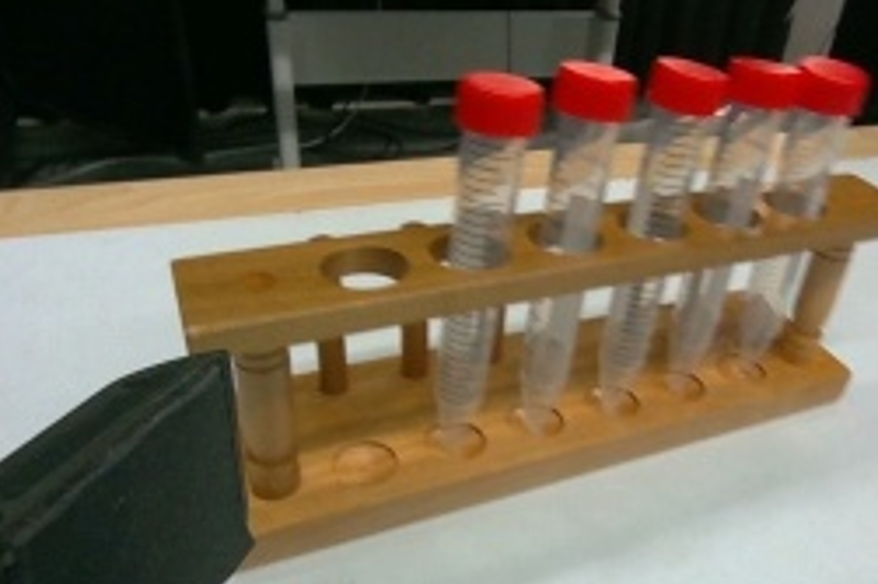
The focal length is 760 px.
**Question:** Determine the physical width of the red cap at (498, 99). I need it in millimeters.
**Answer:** 22 mm

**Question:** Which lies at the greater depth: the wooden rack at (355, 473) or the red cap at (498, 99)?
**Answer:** the wooden rack

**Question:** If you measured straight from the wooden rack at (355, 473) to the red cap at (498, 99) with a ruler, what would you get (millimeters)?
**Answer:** 122 mm

